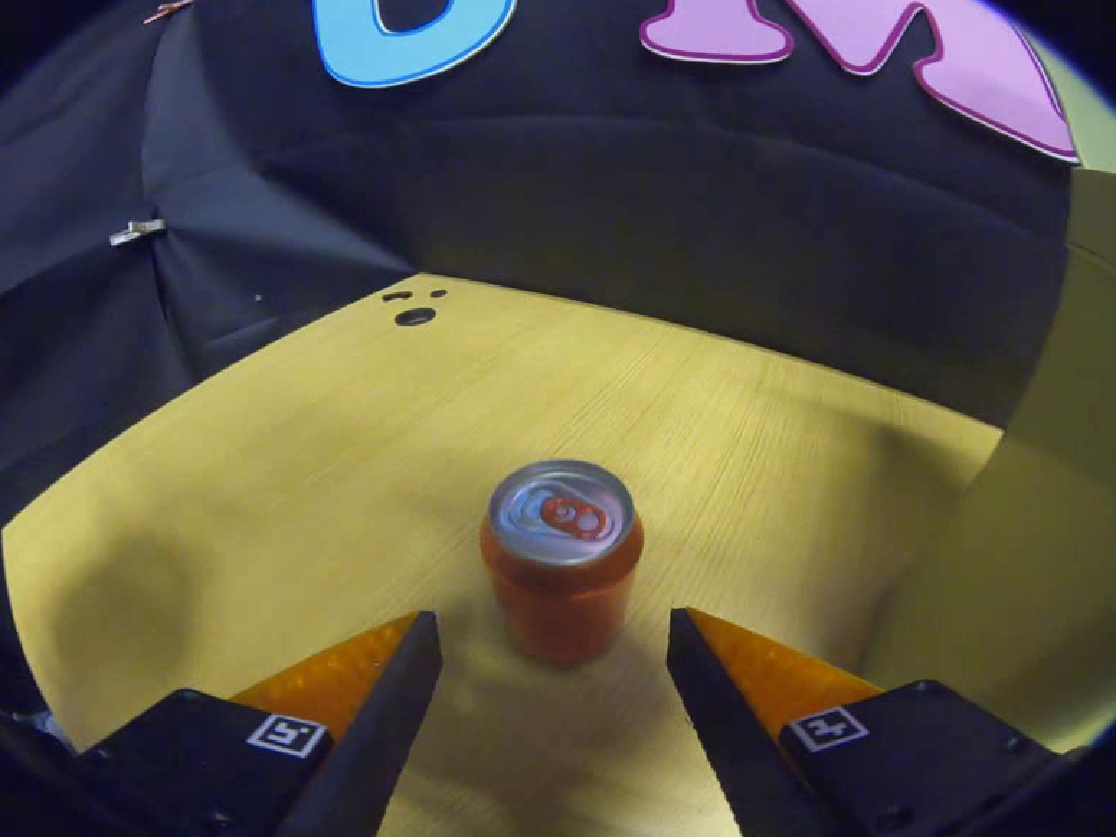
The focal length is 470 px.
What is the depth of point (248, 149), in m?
0.479
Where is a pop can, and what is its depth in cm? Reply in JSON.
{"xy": [563, 526], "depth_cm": 15.1}
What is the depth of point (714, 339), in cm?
46.4
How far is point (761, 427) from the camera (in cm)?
34.7
